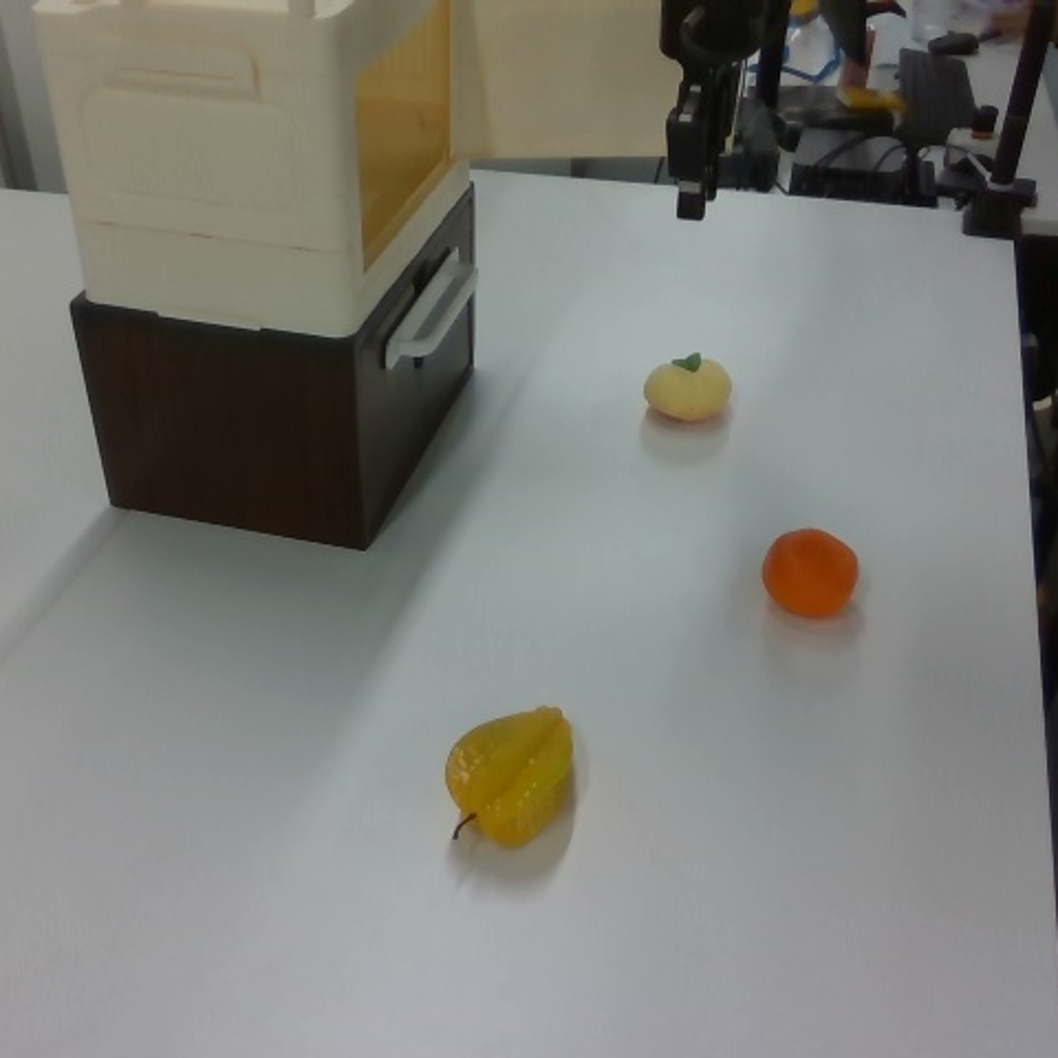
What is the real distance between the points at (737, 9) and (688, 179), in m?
0.133
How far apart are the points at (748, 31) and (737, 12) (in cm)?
1.9
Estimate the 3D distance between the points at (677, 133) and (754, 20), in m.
0.094
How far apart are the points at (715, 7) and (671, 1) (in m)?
0.036
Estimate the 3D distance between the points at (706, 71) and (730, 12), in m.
0.045
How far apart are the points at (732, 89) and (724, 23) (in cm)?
7.6
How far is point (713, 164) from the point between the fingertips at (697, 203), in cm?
3.4
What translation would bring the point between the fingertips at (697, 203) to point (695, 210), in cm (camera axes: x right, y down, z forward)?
-0.9, 1.3, -3.2
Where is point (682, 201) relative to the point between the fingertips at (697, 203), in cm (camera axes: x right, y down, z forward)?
-1.9, 0.6, -3.2
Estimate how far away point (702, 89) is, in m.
1.004
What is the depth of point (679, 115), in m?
0.994
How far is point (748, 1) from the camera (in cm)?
96.9
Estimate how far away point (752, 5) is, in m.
0.970
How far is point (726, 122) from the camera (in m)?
1.066
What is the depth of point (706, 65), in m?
0.991
